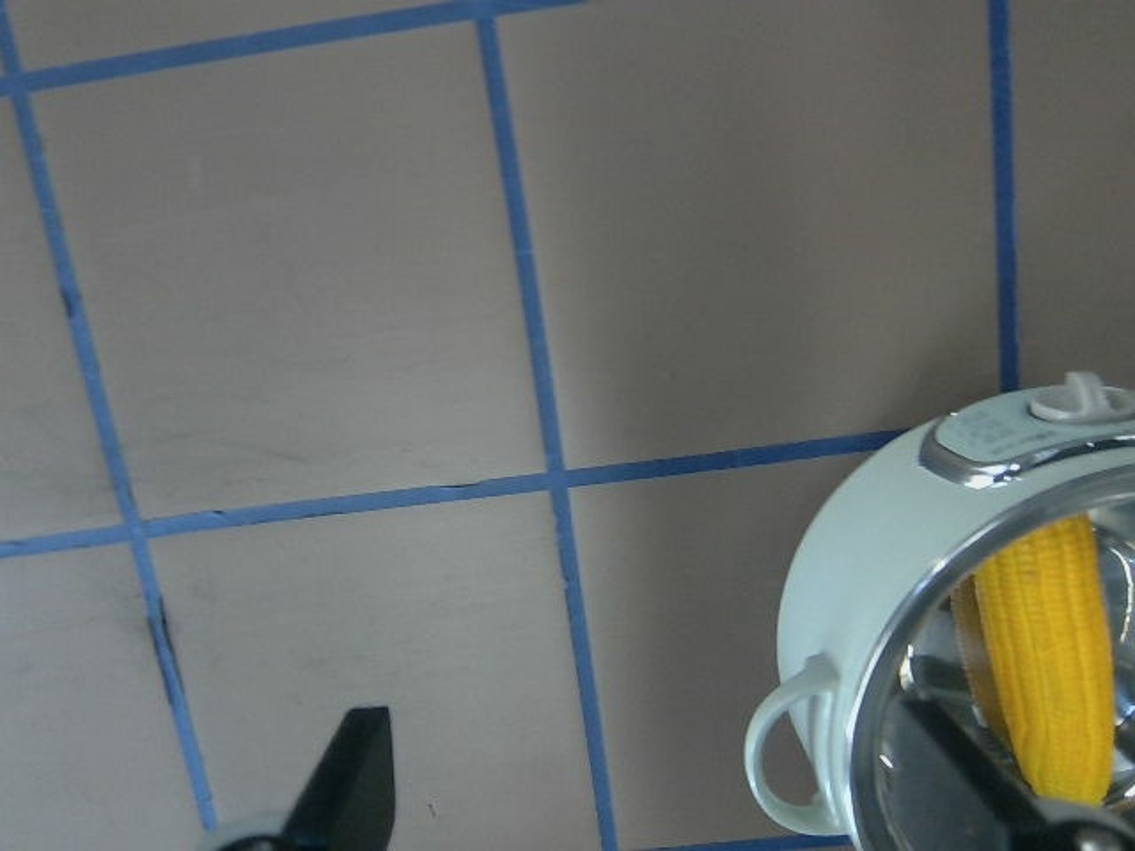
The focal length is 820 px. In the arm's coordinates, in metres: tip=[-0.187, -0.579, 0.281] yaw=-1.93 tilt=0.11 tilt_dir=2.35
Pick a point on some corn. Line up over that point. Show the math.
Corn: at (1041, 610)
Going straight down, the gripper lands at: (619, 431)
Gap right in the picture: about 0.176 m
Gap up in the picture: about -0.058 m
Picture right, in the arm's axes = (cos(yaw), sin(yaw)) = (cos(-1.93), sin(-1.93)) = (-0.352, -0.936)
Picture up, in the arm's axes = (-sin(yaw), cos(yaw)) = (0.936, -0.352)
Move = gap right * picture right + gap up * picture up = 0.176 * (-0.352, -0.936) + (-0.058) * (0.936, -0.352) = (-0.116, -0.144) m
Target = tip + move = (-0.187, -0.579) + (-0.116, -0.144) = (-0.303, -0.723) m
Length of the move = sqrt((-0.116)^2 + (-0.144)^2) = 0.185 m
Lined up already (within 0.02 m)? 0.185 >= 0.02, so no
